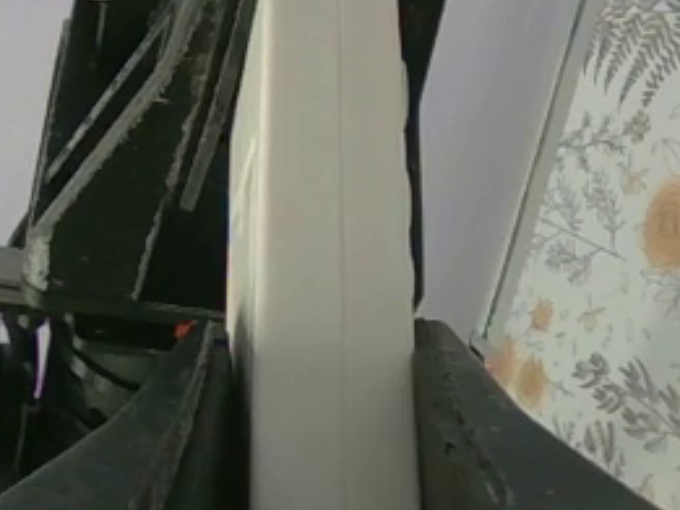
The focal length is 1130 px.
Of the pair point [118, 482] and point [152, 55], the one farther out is point [152, 55].
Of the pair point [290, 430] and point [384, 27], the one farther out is point [384, 27].
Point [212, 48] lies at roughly 6.5 inches from the camera.
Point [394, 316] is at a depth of 5.1 inches.
